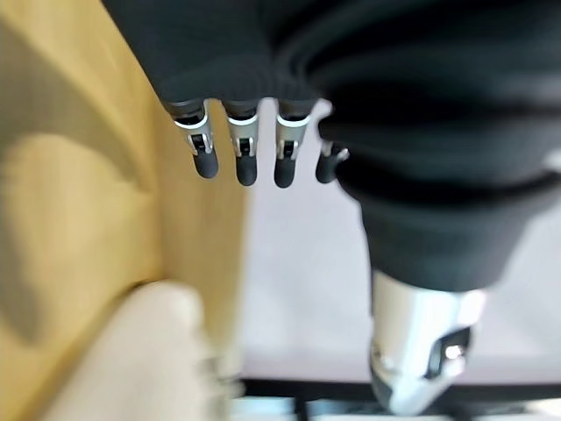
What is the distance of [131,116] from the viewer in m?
0.129

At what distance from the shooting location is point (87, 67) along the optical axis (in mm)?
99

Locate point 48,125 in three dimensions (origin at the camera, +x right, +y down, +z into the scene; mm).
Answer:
(-91, -38, 104)

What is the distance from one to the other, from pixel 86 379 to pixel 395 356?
0.134 meters

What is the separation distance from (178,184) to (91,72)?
57mm

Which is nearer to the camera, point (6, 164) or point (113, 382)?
point (6, 164)

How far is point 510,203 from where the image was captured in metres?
0.049

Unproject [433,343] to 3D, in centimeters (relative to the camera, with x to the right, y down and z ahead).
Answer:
(3.4, 2.7, 6.4)

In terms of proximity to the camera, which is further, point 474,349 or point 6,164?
point 474,349

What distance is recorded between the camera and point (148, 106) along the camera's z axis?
0.132 metres

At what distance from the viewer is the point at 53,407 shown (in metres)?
0.103

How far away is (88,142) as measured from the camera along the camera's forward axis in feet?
0.389

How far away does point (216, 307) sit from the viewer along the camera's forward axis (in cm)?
17.8

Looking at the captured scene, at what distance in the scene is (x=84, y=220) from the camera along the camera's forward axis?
11.3 cm

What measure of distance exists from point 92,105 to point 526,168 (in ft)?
0.456

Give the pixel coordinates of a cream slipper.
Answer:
(131, 360)

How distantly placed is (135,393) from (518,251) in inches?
11.85
